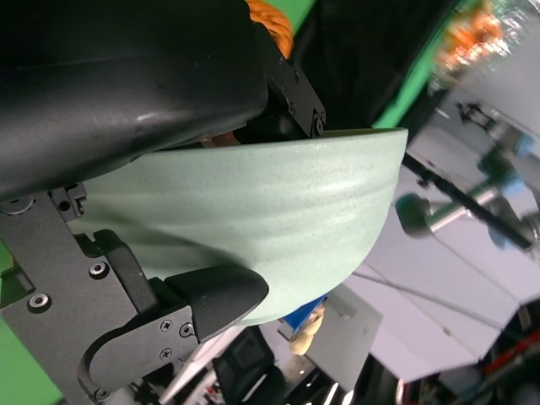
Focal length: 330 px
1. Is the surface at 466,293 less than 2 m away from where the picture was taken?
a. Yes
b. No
a
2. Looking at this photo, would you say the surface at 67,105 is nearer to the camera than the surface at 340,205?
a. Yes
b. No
a
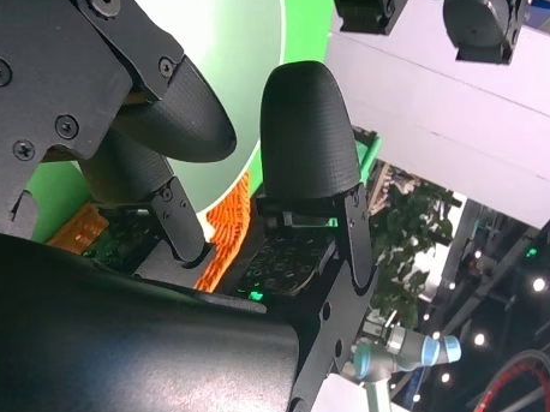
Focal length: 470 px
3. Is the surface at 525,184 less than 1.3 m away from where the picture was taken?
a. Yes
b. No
b
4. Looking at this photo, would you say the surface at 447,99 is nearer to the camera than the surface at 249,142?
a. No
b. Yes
a
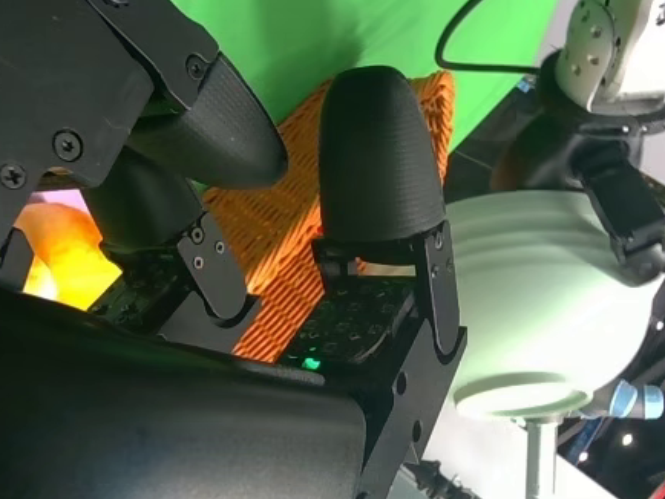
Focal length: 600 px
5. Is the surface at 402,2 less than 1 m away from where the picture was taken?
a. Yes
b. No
a
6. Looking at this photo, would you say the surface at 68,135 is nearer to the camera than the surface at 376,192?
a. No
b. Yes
b
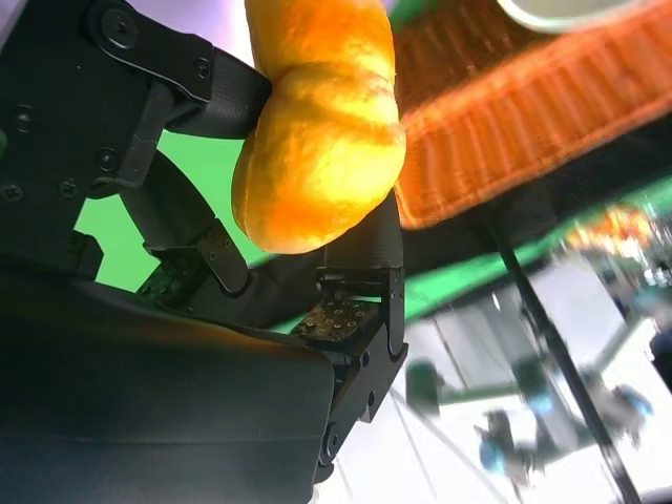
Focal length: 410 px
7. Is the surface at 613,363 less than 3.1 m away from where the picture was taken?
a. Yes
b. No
a
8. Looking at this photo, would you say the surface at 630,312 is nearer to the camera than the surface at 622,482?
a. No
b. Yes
a
